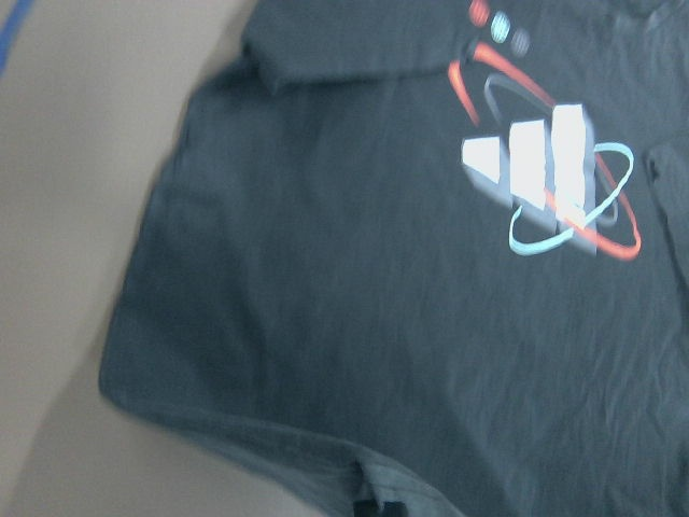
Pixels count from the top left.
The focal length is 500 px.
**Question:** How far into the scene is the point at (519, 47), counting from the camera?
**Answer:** ~17 inches.

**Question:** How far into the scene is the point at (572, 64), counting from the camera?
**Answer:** ~18 inches.

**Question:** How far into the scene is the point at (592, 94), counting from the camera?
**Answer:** ~18 inches.

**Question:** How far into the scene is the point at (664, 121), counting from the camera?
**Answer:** ~20 inches.

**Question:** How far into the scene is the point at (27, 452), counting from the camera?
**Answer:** ~11 inches.

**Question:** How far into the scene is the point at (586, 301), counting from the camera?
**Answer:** ~18 inches.

